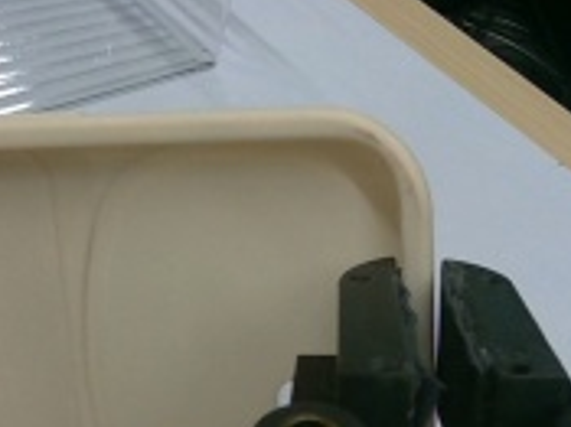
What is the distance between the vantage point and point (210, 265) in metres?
0.107

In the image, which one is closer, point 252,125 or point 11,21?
point 252,125

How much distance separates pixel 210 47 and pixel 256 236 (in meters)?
0.292

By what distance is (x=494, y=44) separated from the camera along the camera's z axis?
1851 millimetres

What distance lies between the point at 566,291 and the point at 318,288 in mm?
248

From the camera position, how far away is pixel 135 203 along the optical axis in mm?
104

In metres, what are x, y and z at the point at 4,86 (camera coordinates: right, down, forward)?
(-0.118, -0.053, 0.321)

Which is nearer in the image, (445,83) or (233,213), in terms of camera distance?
(233,213)

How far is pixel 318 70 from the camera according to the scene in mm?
397

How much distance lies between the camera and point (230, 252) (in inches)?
4.21

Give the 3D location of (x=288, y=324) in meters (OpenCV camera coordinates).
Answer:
(0.001, 0.018, 0.111)

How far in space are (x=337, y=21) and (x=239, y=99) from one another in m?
0.114

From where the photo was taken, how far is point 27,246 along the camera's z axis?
106 mm

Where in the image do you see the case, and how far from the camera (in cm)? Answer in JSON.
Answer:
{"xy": [76, 360], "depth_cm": 11.3}

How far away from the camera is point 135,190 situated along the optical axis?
0.340ft

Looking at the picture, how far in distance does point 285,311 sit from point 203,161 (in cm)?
2.7

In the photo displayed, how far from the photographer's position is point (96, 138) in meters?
0.096

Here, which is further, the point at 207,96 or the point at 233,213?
the point at 207,96
